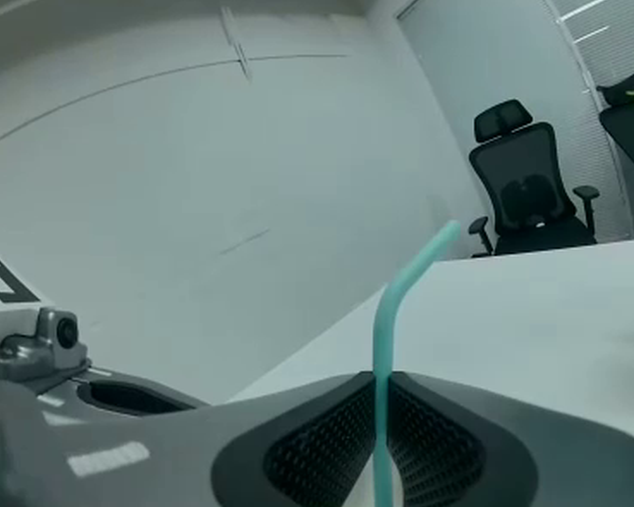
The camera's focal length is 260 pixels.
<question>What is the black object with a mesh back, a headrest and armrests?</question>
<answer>It is an office chair.</answer>
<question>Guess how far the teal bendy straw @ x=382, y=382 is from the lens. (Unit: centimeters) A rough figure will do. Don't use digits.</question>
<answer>ten centimetres</answer>
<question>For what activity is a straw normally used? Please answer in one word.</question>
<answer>Drinking</answer>
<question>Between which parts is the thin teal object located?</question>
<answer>Between the two gripper fingers</answer>
